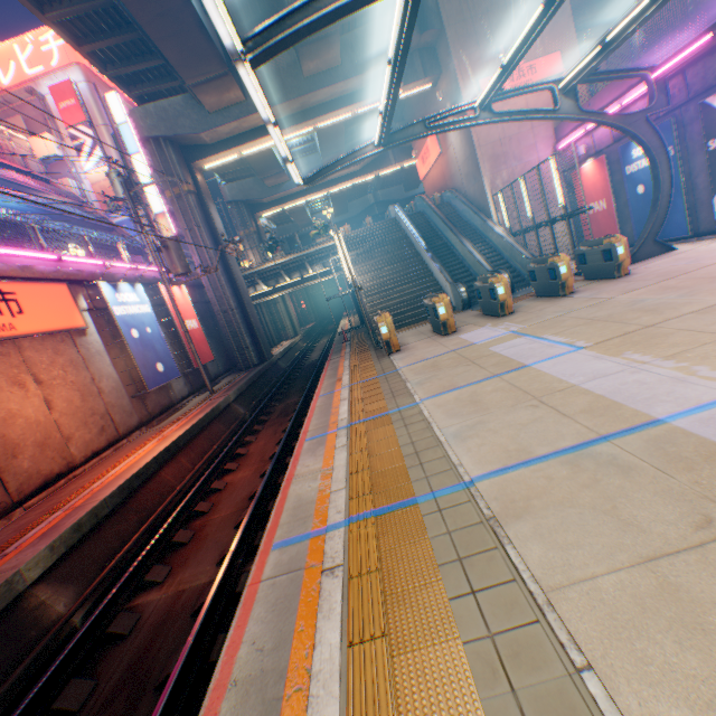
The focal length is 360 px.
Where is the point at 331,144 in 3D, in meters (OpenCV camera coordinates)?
(-2.10, -17.01, 28.58)

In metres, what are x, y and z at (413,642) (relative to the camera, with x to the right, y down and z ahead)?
(0.38, 1.97, 2.48)

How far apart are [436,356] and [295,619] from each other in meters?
7.65

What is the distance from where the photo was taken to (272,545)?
13.5 ft

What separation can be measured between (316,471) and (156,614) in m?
3.26

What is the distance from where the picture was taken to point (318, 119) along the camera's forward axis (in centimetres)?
2084

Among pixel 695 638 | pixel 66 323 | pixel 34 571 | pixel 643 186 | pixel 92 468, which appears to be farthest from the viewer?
pixel 643 186

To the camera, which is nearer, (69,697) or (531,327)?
(69,697)

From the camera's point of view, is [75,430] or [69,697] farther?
[75,430]

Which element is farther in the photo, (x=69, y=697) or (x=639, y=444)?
(x=69, y=697)

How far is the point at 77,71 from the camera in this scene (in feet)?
128

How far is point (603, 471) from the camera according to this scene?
3438 millimetres

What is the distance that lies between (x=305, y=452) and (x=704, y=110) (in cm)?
1678

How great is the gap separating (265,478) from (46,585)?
392cm

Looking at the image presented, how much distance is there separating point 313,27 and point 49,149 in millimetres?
48191

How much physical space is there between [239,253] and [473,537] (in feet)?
51.2

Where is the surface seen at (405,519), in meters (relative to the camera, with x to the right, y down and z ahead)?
(0.50, 1.69, 3.75)

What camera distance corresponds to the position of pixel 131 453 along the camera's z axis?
10680mm

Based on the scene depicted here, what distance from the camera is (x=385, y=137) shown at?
1163 centimetres

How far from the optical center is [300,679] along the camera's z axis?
8.23 feet

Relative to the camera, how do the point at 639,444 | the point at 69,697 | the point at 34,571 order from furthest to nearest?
1. the point at 34,571
2. the point at 69,697
3. the point at 639,444

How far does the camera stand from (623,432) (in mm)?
3912

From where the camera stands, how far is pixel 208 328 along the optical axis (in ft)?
73.8
